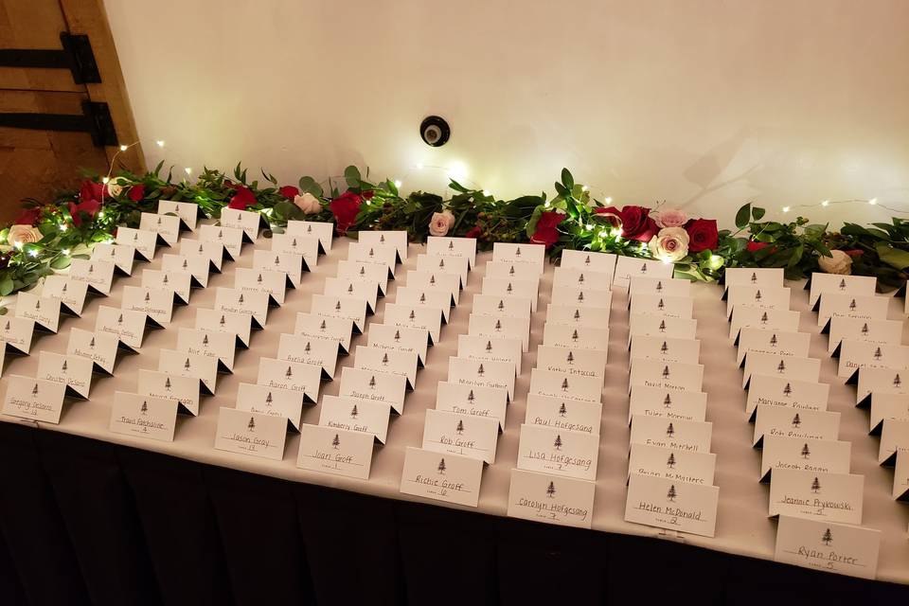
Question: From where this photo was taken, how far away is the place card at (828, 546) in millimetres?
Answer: about 705 mm

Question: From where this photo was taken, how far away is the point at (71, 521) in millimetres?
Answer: about 907 mm

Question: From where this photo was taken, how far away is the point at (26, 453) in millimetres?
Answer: about 891 mm

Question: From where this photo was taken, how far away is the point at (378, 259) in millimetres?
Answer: about 1046 mm

